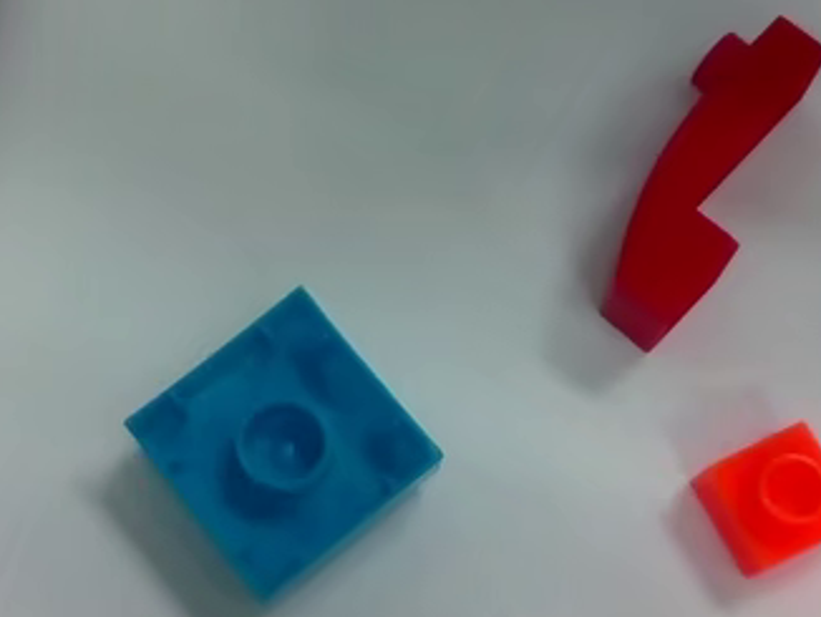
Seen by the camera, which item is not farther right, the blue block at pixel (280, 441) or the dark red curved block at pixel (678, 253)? the blue block
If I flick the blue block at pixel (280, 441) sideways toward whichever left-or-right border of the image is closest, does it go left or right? left
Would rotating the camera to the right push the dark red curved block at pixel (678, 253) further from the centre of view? no
